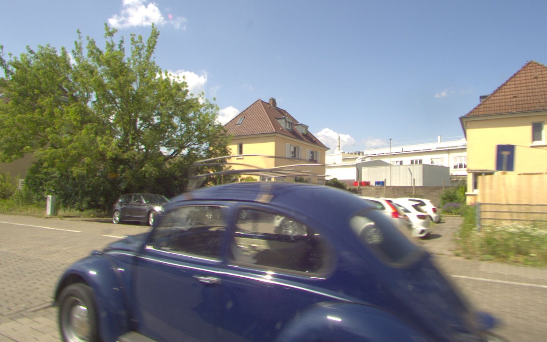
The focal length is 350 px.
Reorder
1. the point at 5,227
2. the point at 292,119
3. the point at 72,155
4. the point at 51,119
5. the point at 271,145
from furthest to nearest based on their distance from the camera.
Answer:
the point at 292,119
the point at 271,145
the point at 51,119
the point at 72,155
the point at 5,227

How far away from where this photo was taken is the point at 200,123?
67.0ft

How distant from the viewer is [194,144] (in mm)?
21163

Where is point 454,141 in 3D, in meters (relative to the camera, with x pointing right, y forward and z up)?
(38.82, 73.63, 6.18)

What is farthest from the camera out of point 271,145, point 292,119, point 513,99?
point 292,119

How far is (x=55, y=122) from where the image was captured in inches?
703

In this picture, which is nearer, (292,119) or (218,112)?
(218,112)

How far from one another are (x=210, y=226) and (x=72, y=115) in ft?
49.0

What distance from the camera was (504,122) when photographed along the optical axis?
2185 cm

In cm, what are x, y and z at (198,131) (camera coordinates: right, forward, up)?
(-429, 2010, 216)

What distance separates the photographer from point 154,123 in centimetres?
1797

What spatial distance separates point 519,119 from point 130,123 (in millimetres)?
23688

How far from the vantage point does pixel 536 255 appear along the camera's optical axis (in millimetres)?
6573

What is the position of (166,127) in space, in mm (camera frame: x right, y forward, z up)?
(-4984, 16240, 1946)

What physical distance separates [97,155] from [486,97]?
25531mm

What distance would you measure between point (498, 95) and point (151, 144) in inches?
870

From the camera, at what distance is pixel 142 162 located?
786 inches

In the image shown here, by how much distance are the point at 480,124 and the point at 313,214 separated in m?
24.6

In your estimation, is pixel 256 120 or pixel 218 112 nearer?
pixel 218 112

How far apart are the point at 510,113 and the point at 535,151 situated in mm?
2639

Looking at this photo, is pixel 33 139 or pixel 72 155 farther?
pixel 33 139

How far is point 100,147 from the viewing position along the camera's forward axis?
15222 millimetres

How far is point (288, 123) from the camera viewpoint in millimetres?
34828
